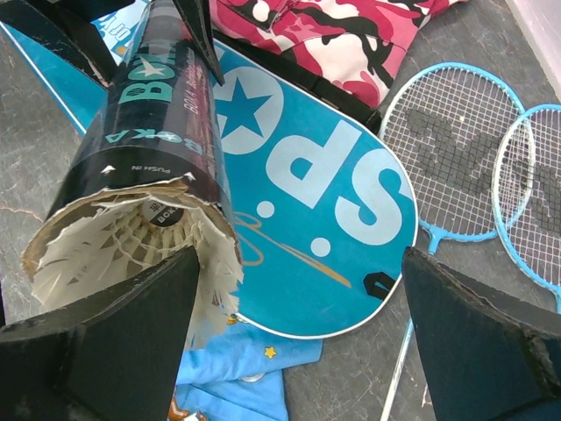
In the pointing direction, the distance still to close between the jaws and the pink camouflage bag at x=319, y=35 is 0.363 metres.
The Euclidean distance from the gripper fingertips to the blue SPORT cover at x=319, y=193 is 0.268 metres.
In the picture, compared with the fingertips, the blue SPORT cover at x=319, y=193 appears higher.
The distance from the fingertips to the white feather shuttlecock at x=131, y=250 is 0.064 metres.
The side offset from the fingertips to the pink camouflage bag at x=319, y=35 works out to 0.020 metres to the right.
